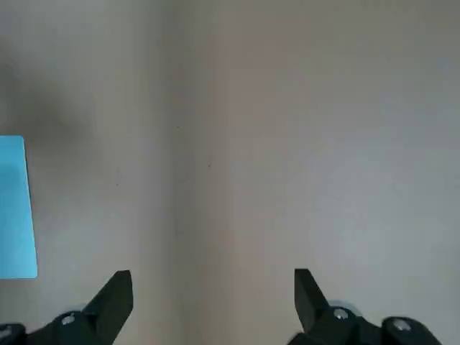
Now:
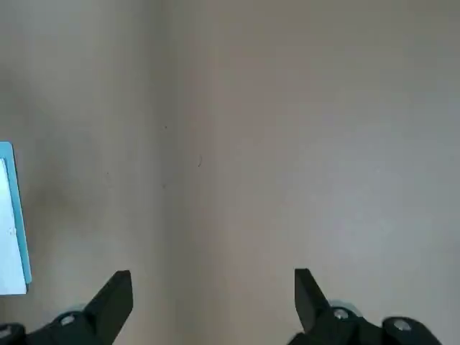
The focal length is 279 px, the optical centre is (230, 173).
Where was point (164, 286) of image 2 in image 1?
[170, 285]
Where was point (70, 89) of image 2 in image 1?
[83, 86]
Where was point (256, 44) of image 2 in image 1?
[270, 47]
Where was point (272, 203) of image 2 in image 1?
[280, 205]
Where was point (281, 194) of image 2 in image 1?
[290, 197]
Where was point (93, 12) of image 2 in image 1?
[109, 10]
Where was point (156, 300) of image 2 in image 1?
[161, 299]
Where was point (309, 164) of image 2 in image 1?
[318, 168]
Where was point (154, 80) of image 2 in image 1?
[168, 79]
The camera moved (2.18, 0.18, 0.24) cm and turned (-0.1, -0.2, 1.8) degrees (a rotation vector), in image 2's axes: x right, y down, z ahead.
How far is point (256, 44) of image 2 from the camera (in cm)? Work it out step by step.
In image 1: (270, 47)
Lens distortion: small
Corrected for the turn = (270, 47) rotated by (0.1, 0.2, -1.8) degrees = (267, 45)
Shift in x = 267 - 256 = 11 px
Pixels from centre = 267 - 230 = 37 px
Depth = (focal length * move right - pixels from centre * move ahead) / shift = (279 * 2.18 - 37 * 0.24) / 11 = (608.22 - 8.88) / 11 = 599.34 / 11 = 54.5 cm
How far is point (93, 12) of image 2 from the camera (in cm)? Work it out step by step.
In image 1: (109, 10)
Lens distortion: small
Corrected for the turn = (109, 10) rotated by (0.1, 0.2, -1.8) degrees = (105, 13)
Shift in x = 105 - 93 = 12 px
Pixels from centre = 105 - 230 = -125 px
Depth = (focal length * move right - pixels from centre * move ahead) / shift = (279 * 2.18 - (-125) * 0.24) / 12 = (608.22 - (-30)) / 12 = 638.22 / 12 = 53.2 cm
